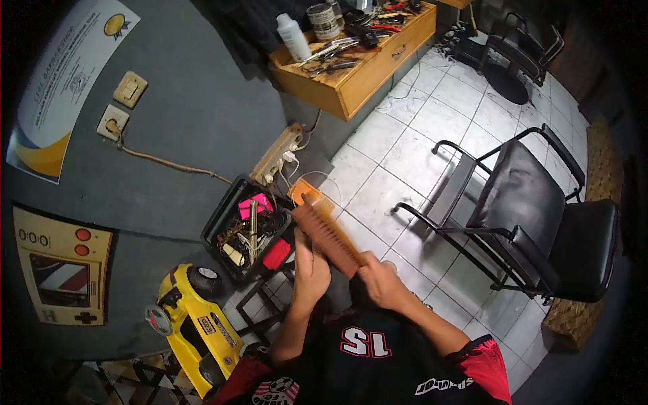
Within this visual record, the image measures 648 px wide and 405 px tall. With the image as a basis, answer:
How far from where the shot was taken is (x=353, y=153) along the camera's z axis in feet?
4.722

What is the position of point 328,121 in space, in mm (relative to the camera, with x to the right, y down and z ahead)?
(58, -576, 1295)

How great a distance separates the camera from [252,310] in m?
1.414

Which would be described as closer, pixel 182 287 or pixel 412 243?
pixel 182 287

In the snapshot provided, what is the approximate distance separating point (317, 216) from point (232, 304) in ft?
5.332

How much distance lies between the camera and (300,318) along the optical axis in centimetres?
29.8

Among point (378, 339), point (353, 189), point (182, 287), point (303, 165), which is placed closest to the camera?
point (378, 339)

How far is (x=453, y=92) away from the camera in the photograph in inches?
48.92

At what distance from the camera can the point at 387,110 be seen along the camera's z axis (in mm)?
1416

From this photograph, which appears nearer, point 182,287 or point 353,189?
point 182,287

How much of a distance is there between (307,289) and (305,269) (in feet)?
0.105

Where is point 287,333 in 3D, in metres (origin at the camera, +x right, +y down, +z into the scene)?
(-0.055, 0.213, 0.303)

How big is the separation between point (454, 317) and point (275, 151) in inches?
55.84

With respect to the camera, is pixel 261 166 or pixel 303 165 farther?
pixel 303 165

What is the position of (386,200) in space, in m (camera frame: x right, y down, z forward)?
(0.428, -0.046, 1.294)

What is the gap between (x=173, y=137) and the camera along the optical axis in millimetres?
717

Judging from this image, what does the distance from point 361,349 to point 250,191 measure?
77.8cm

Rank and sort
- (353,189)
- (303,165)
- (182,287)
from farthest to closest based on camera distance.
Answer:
(353,189)
(303,165)
(182,287)

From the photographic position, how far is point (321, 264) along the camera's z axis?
287mm

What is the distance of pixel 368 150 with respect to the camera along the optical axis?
55.50 inches

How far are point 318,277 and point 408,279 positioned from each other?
3.503ft

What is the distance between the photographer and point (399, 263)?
1.171m

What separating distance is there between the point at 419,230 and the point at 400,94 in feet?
3.497
